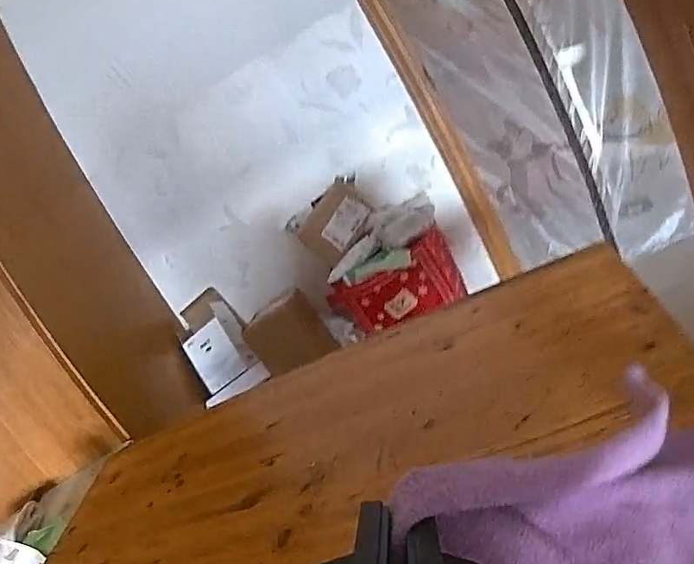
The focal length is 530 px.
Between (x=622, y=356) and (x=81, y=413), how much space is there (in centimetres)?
114.4

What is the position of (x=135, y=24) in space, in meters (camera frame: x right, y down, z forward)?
(-0.622, -0.774, 1.341)

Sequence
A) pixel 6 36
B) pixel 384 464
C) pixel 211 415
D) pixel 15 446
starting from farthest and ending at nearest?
pixel 6 36 → pixel 15 446 → pixel 211 415 → pixel 384 464

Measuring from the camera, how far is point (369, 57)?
1.364m

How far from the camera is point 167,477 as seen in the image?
579mm

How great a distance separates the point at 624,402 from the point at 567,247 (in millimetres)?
1608

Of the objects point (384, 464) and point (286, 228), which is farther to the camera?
point (286, 228)

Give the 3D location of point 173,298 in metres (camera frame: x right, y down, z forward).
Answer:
(-0.550, 0.039, 1.627)

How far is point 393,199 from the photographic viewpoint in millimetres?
1492

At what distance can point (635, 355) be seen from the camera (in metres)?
0.350

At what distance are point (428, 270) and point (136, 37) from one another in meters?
1.082

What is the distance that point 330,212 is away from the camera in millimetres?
1395

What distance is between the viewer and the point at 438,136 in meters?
1.425

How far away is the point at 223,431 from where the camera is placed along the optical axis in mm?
604

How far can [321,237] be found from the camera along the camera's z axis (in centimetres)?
139.6

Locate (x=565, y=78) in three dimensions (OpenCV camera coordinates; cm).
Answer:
(71.3, -72.0, 160.1)

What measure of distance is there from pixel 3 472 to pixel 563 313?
4.676ft

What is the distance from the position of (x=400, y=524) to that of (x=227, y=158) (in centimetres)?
147.8

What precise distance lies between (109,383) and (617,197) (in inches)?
67.94

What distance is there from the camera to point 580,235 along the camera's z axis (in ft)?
5.819

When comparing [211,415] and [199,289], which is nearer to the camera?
[211,415]

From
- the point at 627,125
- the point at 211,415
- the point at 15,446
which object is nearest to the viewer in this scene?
the point at 211,415

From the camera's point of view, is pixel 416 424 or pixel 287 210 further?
pixel 287 210
